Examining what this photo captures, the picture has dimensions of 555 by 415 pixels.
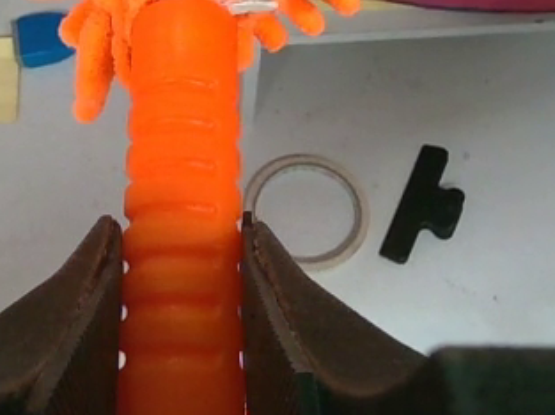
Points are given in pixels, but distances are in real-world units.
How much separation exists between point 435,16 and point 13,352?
16.82 inches

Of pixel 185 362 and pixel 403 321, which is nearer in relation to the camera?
pixel 185 362

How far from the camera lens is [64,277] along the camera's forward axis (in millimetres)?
106

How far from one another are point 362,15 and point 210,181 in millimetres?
346

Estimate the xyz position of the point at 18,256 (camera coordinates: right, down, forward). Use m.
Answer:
(-0.195, 0.037, 0.511)

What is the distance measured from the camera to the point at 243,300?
126 mm

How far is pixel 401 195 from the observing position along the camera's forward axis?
0.552 meters

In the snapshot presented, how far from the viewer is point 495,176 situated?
1.850ft

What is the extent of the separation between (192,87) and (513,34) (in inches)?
20.89

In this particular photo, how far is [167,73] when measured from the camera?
142 mm

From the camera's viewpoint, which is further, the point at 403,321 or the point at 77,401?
the point at 403,321

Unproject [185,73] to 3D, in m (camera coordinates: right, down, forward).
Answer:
(-0.019, -0.028, 0.142)

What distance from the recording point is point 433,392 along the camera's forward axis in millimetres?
43

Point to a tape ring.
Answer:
(305, 210)

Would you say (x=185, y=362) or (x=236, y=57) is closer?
(x=185, y=362)

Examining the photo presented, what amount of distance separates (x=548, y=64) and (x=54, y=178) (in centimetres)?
41.8

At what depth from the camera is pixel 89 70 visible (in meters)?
0.158

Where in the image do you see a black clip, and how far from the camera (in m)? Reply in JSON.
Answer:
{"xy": [421, 204], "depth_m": 0.543}

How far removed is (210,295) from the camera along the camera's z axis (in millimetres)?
129
